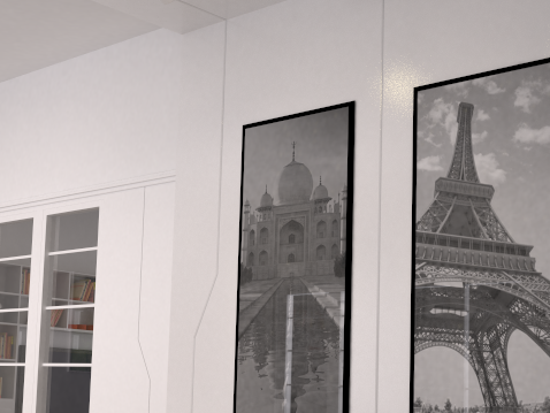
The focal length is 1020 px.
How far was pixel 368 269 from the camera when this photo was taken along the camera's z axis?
202 inches

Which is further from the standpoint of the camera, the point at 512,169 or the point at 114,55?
the point at 114,55

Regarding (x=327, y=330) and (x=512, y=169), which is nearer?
(x=512, y=169)

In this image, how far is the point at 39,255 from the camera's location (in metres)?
7.26

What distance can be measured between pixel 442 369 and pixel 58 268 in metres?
3.37

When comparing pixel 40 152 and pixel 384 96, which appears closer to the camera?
pixel 384 96

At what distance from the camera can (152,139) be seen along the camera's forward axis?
6.63 m

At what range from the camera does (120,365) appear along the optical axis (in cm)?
649

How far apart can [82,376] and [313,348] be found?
7.22 feet

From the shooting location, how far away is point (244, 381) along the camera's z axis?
18.1ft

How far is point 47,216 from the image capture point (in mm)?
7286

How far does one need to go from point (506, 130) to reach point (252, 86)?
5.48 ft

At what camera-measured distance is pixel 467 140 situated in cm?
485

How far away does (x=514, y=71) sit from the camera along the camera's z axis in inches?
187

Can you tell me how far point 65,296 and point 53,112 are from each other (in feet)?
4.50

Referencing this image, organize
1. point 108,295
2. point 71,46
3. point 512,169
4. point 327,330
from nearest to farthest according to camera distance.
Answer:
point 512,169 → point 327,330 → point 108,295 → point 71,46

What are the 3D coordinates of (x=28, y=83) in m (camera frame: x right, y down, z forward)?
(-1.87, -0.93, 7.69)

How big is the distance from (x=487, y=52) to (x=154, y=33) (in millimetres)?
2626

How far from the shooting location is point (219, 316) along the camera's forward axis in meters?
5.75

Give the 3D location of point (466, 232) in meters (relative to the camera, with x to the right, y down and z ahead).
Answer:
(0.88, 0.13, 4.77)

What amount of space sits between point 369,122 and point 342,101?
8.9 inches

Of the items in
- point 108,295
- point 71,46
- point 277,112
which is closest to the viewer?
point 277,112

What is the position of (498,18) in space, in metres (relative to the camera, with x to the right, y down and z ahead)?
(1.03, -0.86, 4.88)
